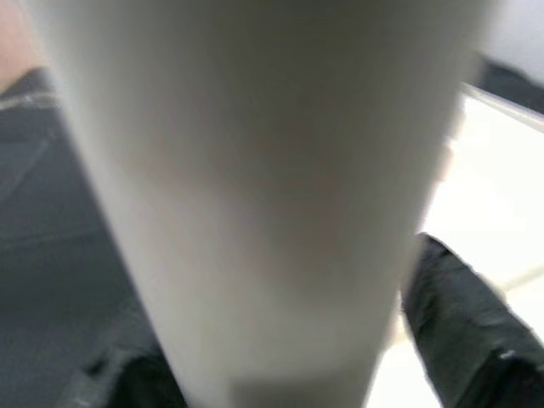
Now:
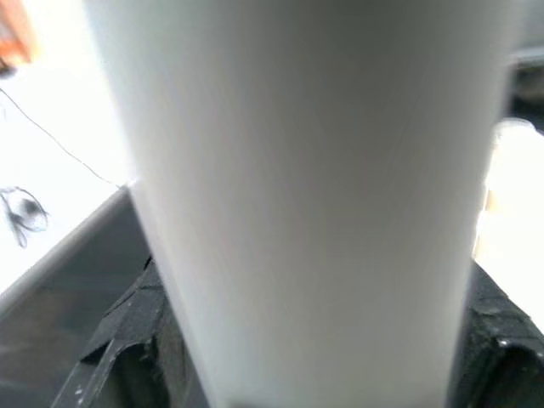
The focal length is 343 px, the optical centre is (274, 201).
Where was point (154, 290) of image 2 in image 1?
on the gripper
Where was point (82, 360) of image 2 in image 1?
on the gripper
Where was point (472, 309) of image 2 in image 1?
moved
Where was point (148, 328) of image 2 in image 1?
moved
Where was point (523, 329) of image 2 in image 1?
on the gripper
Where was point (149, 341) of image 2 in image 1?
moved
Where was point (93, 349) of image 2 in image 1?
on the gripper
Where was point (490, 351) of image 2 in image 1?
on the gripper
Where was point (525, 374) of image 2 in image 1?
on the gripper
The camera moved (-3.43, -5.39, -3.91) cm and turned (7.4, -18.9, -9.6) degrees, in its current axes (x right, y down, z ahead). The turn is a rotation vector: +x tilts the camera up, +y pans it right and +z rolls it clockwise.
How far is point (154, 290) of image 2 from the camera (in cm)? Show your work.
Same point in image 1: it moves with the camera, so can't triangulate
Depth by eye ≈ 7.0 cm
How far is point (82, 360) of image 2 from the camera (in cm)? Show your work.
Same point in image 1: it moves with the camera, so can't triangulate
Depth by eye ≈ 6.1 cm
